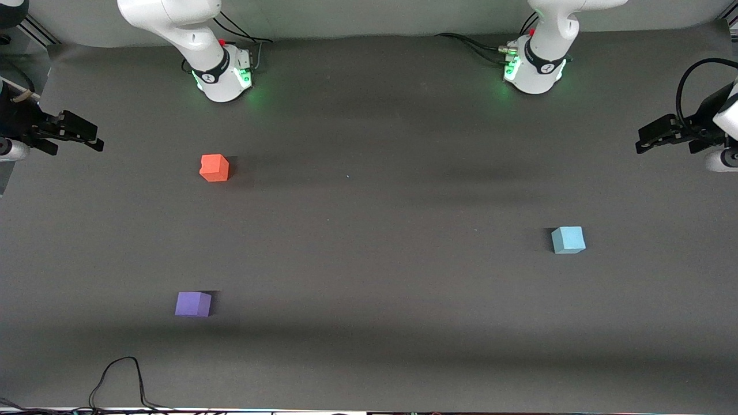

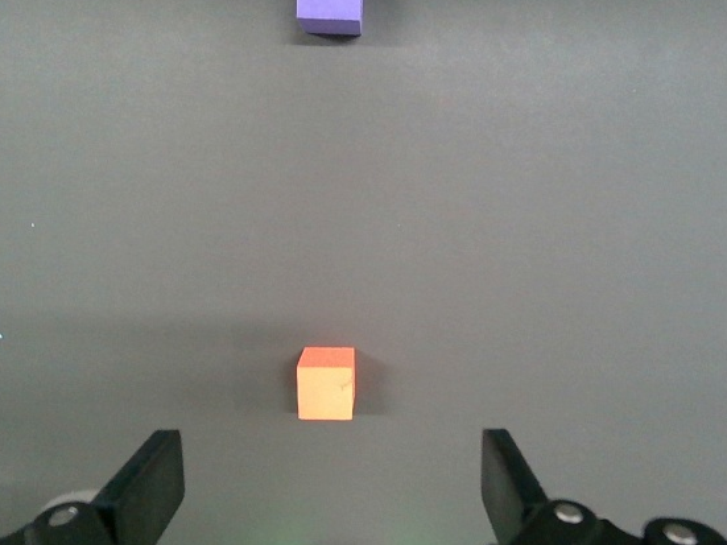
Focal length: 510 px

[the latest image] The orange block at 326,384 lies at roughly 0.56 m from the camera.
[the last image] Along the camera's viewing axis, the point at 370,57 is 0.54 m out.
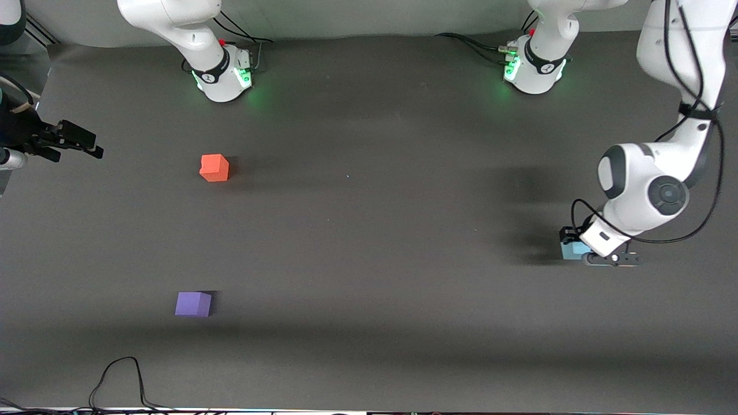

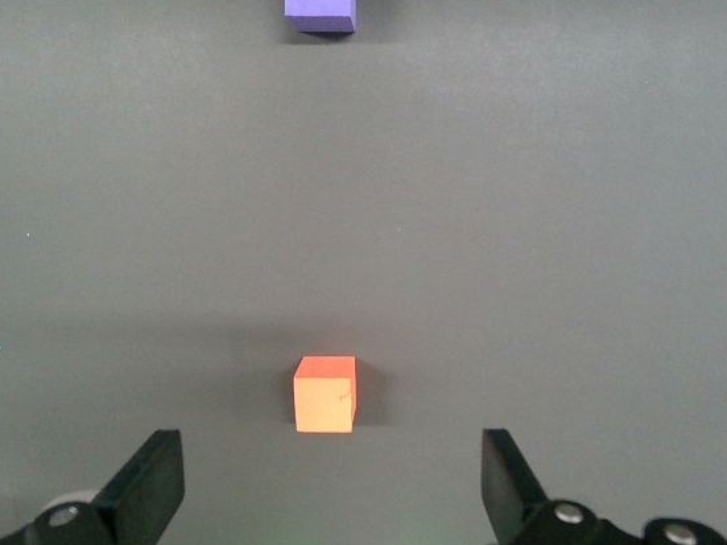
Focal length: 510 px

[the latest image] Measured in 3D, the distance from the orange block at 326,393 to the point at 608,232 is 0.34 m.
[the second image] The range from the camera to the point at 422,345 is 0.60 m.
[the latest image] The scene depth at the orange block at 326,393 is 0.54 m.
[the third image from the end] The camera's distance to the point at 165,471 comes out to 0.14 m.
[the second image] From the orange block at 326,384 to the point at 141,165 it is 0.32 m.
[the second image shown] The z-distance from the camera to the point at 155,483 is 0.13 m.
